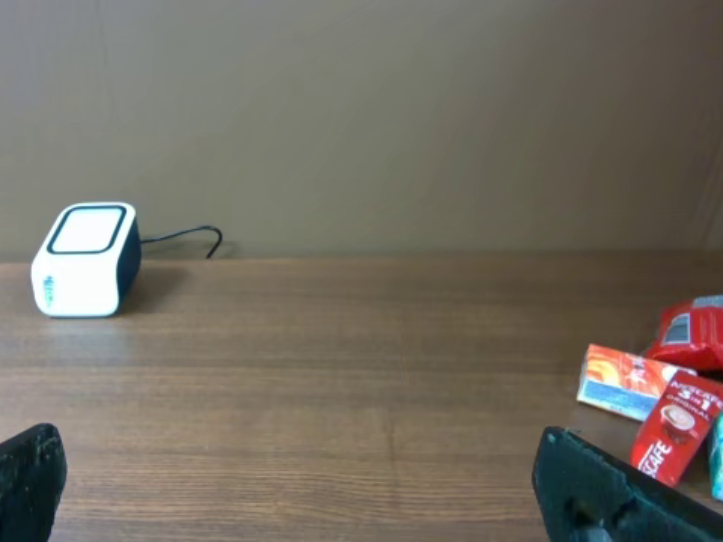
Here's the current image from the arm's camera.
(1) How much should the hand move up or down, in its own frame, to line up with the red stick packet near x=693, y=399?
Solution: down: 14.5 centimeters
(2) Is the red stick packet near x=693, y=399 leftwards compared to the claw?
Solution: no
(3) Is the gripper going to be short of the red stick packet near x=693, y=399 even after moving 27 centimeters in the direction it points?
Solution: no
